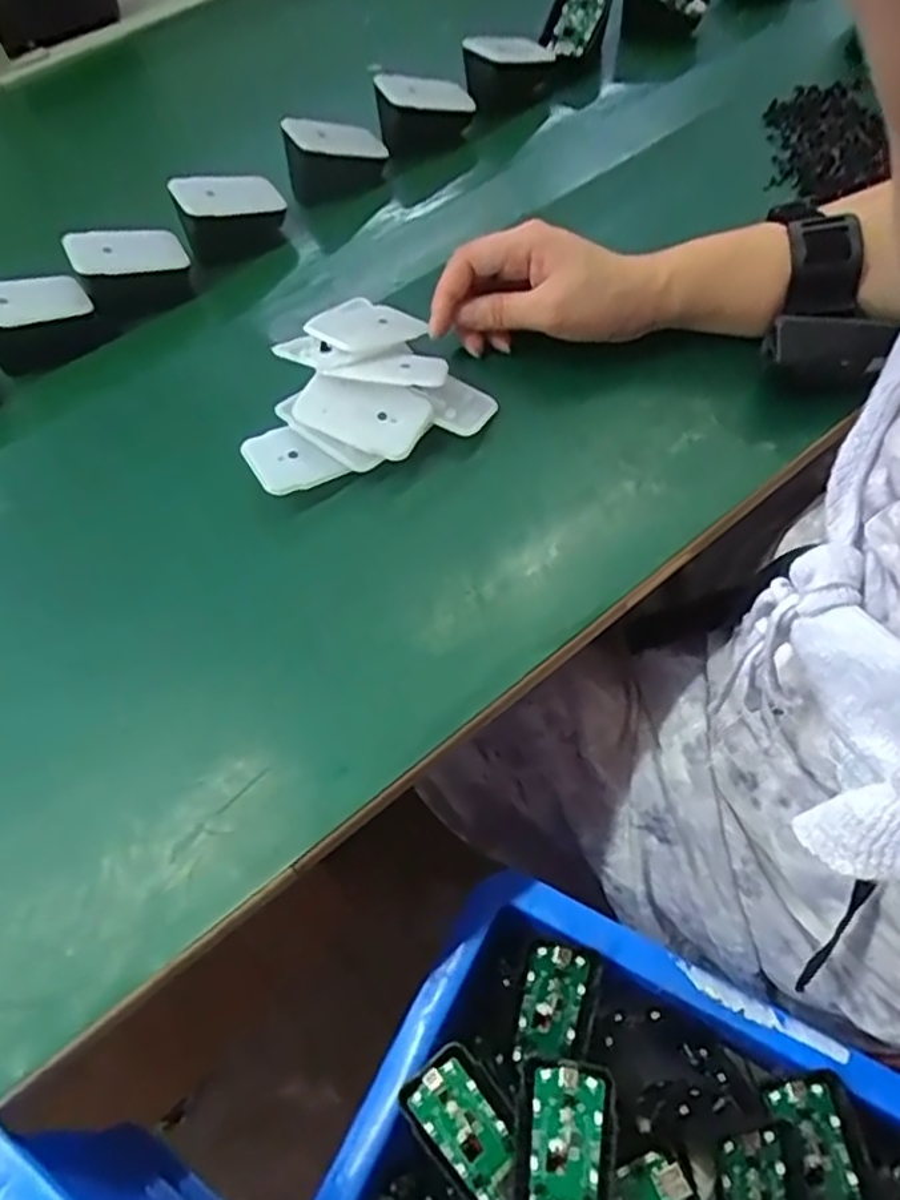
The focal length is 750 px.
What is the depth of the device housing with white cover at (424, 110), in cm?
53.9
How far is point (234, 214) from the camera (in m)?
0.48
